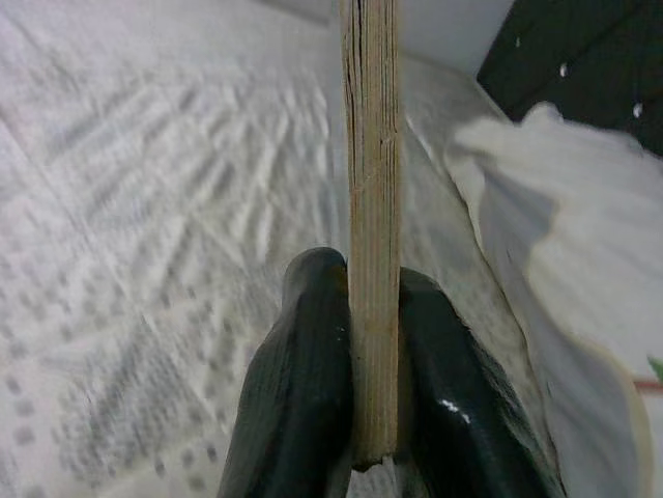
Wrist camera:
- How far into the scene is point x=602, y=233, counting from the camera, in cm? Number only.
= 39.2
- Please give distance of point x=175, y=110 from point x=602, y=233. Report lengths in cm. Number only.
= 52.7
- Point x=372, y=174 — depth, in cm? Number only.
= 6.7
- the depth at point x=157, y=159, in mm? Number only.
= 472
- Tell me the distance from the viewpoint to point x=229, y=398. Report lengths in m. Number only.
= 0.289
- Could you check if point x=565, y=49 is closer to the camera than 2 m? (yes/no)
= Yes
